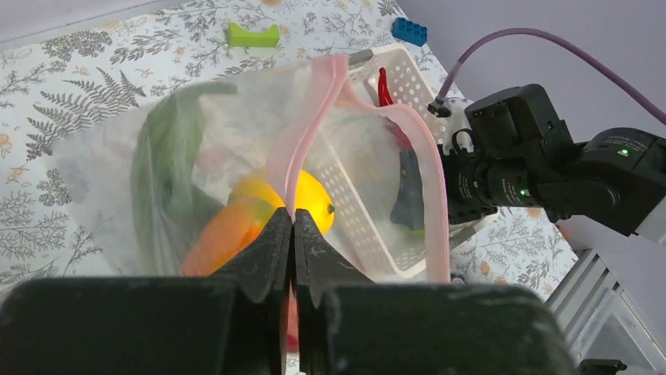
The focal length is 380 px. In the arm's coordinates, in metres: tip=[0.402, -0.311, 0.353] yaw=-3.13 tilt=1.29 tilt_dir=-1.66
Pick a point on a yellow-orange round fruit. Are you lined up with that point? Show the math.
Yellow-orange round fruit: pixel (315, 199)
Where the gripper would land if it went straight down: (196, 288)
Error right in the image ≈ 0.022 m
Error up in the image ≈ 0.018 m
Image right, in the arm's axes = (cos(yaw), sin(yaw)) = (cos(-3.13), sin(-3.13)) = (-1.000, -0.012)
Image up, in the arm's axes = (-sin(yaw), cos(yaw)) = (0.012, -1.000)
Move = error right · image right + error up · image up = 0.022 · (-1.000, -0.012) + 0.018 · (0.012, -1.000) = (-0.022, -0.018) m
New position = tip + move = (0.402, -0.311) + (-0.022, -0.018) = (0.380, -0.329) m
Length of the move = √((-0.022)² + (-0.018)²) = 0.028 m
Lined up (within 0.02 m)? 0.028 ≥ 0.02, so no
